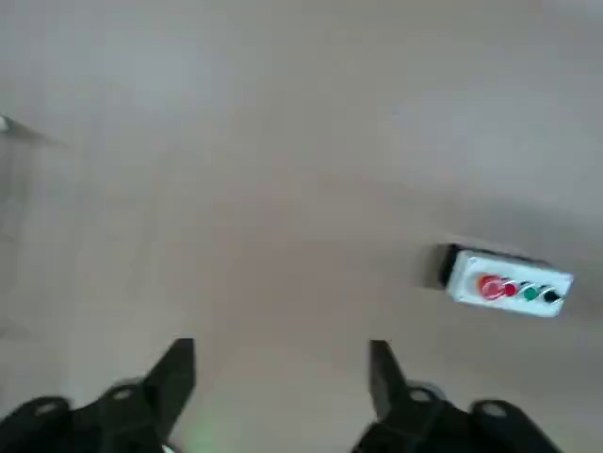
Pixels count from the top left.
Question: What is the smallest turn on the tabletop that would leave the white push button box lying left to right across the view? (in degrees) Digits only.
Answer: 12

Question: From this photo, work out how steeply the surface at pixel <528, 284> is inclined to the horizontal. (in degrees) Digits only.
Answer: 8

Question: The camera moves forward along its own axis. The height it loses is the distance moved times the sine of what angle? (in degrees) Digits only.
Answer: 75

